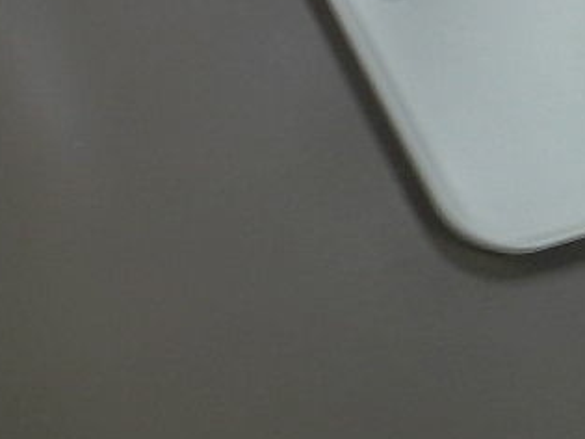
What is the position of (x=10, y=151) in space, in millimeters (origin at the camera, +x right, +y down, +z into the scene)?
(-134, -33, 403)

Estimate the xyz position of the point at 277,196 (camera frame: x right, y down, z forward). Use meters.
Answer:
(-0.007, -0.011, 0.409)

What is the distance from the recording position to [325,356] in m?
0.37

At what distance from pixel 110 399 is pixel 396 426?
120 mm

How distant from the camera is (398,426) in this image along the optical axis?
1.186 ft

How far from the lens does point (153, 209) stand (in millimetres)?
397

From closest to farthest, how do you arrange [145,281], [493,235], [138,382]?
[138,382] → [145,281] → [493,235]

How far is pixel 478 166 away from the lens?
428mm

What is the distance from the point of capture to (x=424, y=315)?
15.29 inches

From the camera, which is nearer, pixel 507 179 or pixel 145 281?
pixel 145 281

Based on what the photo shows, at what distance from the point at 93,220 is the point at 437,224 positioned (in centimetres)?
15.8

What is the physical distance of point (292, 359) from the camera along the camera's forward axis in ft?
1.21

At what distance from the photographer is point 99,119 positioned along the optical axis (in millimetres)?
418

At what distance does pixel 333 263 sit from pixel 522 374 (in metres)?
0.09

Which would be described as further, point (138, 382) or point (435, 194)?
point (435, 194)

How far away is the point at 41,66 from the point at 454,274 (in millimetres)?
224

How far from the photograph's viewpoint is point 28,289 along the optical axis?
370 mm

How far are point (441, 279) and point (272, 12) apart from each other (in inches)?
6.61

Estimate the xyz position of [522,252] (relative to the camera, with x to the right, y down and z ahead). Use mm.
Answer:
(101, 15, 401)

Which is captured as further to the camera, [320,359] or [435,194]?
[435,194]

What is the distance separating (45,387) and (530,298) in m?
0.22

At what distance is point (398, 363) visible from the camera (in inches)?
14.78

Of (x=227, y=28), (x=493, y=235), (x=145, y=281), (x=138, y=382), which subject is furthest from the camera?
(x=227, y=28)
